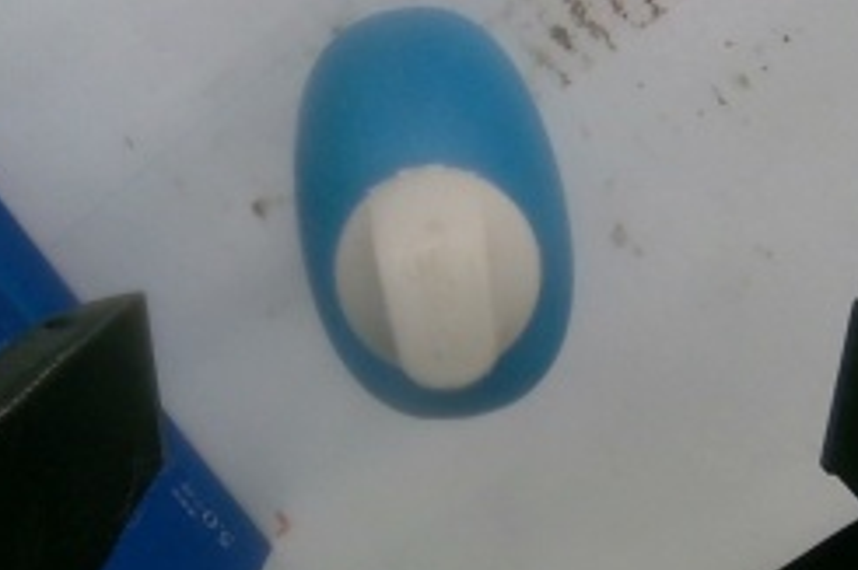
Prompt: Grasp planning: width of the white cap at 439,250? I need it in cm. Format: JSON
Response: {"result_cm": 3.2}

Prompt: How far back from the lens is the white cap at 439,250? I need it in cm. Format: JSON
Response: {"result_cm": 11.2}

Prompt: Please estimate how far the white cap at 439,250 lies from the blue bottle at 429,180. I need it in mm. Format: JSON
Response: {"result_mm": 13}

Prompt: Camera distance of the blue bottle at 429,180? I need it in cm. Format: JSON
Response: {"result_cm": 11.8}

